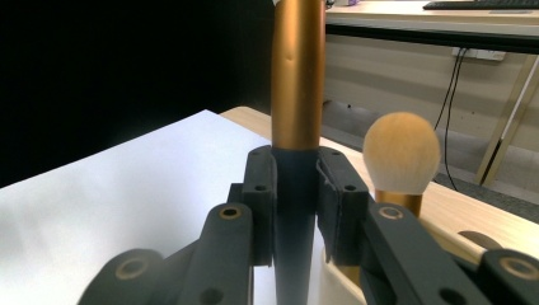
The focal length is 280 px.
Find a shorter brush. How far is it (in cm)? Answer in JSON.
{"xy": [399, 153], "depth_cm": 17.2}
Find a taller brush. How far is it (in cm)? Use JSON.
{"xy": [299, 95], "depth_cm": 7.5}
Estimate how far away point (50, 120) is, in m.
0.95
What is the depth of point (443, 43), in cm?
82.9
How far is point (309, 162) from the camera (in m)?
0.08
